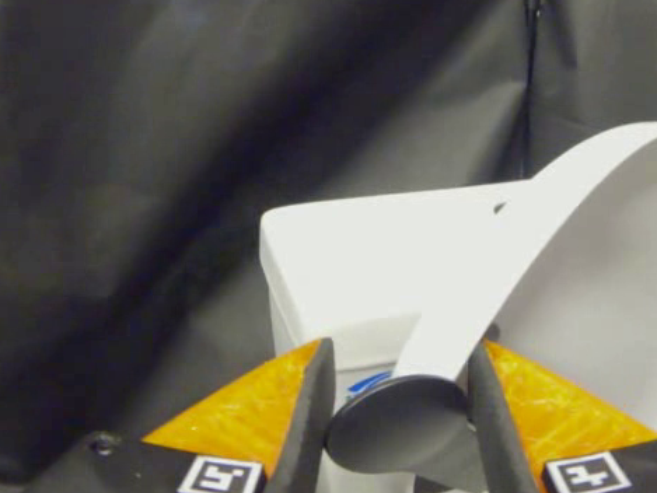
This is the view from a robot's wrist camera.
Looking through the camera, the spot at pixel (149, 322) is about 41.4cm away.
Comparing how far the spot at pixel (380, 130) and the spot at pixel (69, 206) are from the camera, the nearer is the spot at pixel (69, 206).
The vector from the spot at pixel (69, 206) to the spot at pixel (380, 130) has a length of 30.5cm.
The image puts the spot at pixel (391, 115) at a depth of 43.9cm.
